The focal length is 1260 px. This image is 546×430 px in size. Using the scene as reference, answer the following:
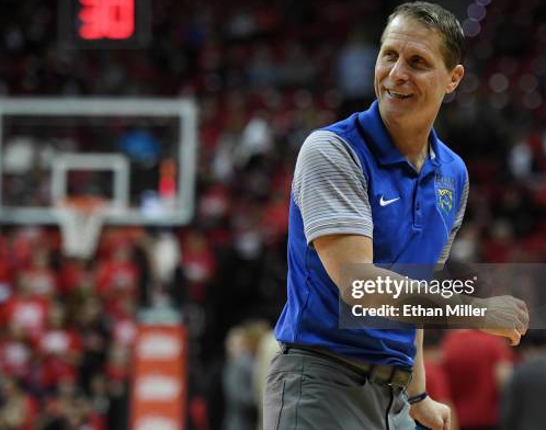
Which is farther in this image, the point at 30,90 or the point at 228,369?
the point at 30,90

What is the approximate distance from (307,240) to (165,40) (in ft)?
65.5

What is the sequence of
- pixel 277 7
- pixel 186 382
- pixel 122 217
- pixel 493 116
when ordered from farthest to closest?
pixel 277 7 > pixel 493 116 > pixel 122 217 > pixel 186 382

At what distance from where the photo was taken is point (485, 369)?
9.44m

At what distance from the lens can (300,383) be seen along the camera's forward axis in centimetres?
313

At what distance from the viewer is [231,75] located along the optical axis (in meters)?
21.8

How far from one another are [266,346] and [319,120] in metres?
10.3

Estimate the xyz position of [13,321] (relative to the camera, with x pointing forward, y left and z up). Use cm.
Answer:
(1301, 268, -110)

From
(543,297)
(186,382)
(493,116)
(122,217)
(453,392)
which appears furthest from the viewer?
(493,116)

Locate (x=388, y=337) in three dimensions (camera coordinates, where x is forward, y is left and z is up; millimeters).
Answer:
(3137, -289, -305)

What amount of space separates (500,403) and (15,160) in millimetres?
8983

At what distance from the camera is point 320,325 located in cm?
313

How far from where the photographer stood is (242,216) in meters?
17.0

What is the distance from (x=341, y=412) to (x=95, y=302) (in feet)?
36.4

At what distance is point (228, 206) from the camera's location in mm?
17409

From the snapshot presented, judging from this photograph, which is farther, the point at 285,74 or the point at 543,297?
the point at 285,74

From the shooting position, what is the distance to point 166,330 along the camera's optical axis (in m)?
11.5

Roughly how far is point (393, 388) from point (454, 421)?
6.16 metres

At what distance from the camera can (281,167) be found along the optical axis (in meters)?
18.1

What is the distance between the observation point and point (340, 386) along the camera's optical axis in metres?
3.11

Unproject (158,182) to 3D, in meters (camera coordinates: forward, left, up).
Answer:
(16.57, 1.51, 0.43)

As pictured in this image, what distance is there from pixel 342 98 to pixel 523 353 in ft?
33.7

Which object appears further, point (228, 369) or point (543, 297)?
point (228, 369)
